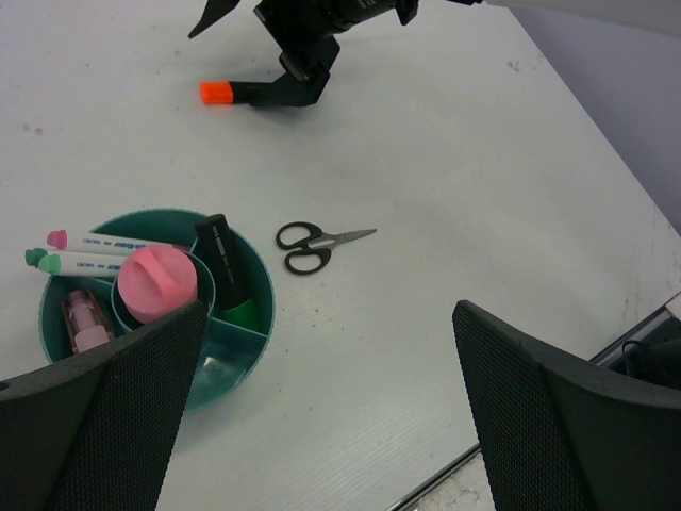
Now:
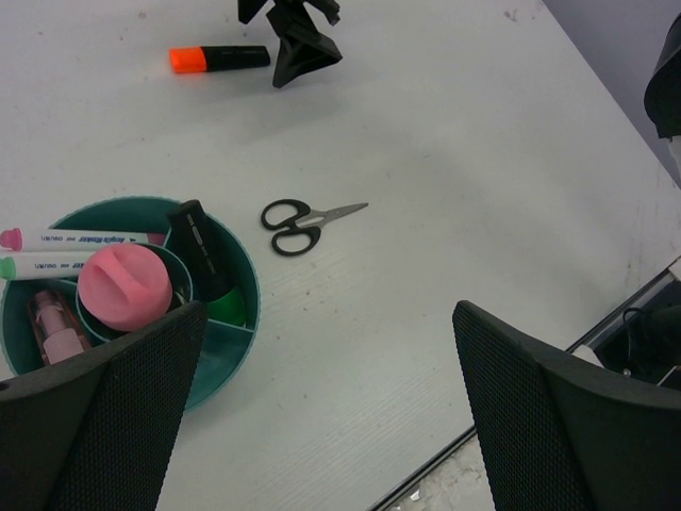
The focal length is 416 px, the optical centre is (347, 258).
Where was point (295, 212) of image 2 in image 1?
[308, 234]
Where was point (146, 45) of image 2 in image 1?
[180, 78]
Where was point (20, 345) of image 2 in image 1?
[55, 337]
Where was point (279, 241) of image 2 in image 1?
[291, 260]
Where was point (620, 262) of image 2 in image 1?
[618, 297]
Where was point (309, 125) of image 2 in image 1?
[324, 155]
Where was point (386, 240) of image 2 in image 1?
[393, 264]
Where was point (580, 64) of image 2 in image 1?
[579, 111]
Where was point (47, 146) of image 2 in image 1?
[85, 163]
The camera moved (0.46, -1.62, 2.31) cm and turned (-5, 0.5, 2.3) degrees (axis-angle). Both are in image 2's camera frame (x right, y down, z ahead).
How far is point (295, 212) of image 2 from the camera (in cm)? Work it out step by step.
Match in image 1: (308, 234)
Lens distortion: small
With the camera's turn undone = (308, 234) rotated by (5, -0.5, -2.3) degrees = (302, 199)
Parallax in y = 199 − 212 = -13 px
Pixels from centre = 199 − 258 = -59 px
Depth = (focal length × move down − pixels from centre × move ahead) / parallax = (416 × (-1.62) − (-59) × 2.31) / (-13) = (-673.92 − (-136.29)) / (-13) = -537.63 / (-13) = 41.4 cm
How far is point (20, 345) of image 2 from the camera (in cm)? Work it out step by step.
Match in image 1: (55, 337)
Lens distortion: small
With the camera's turn undone = (55, 337) rotated by (5, -0.5, -2.3) degrees = (56, 312)
Parallax in x = 56 − 20 = 36 px
Pixels from centre = 56 − 347 = -291 px
Depth = (focal length × move right − pixels from centre × move ahead) / parallax = (416 × 0.46 − (-291) × 2.31) / 36 = (191.36 − (-672.21)) / 36 = 863.57 / 36 = 24.0 cm
